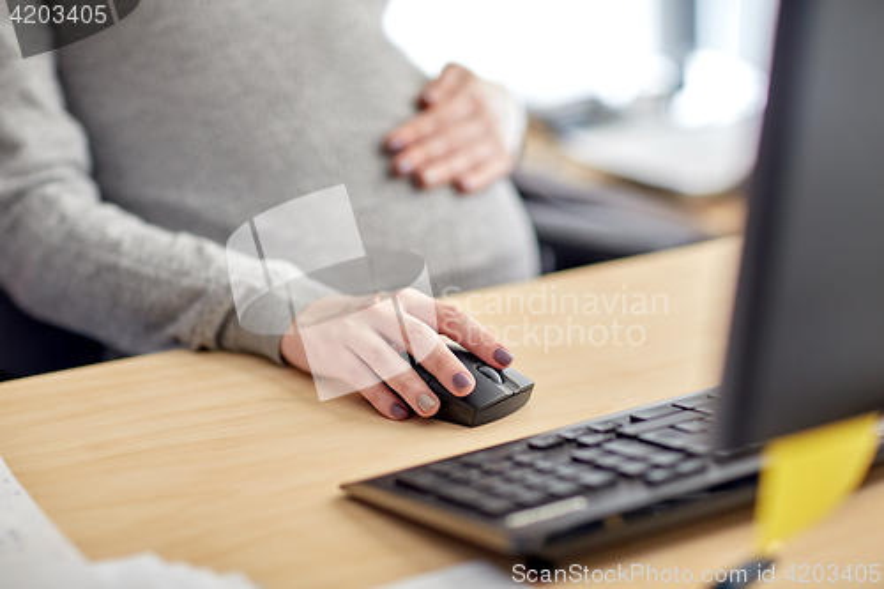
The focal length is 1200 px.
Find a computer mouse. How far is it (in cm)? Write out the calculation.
Pixel: (483, 395)
Opposite edges: (430, 388), (529, 393)
Span in pixels = √((529 - 430)² + (393 - 388)²) = 99 px
Physical span ≈ 6.5 cm
Distance from the camera = focal length × physical span / span in pixels = 1200 × 6.5 / 99 = 78.8 cm
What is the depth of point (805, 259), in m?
0.57
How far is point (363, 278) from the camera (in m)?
1.02
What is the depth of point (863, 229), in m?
0.58
